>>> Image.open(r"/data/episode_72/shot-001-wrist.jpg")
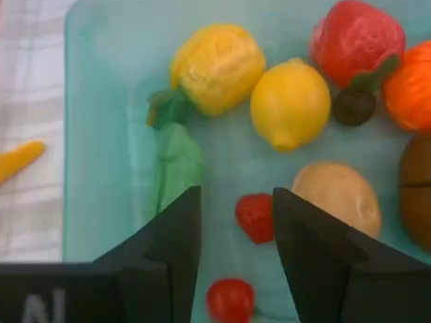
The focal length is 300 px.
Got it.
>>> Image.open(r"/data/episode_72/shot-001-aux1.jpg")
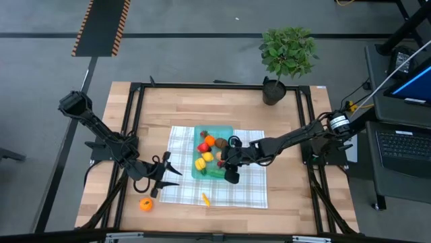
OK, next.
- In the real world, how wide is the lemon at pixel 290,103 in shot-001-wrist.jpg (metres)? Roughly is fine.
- Looks like 0.04 meters.
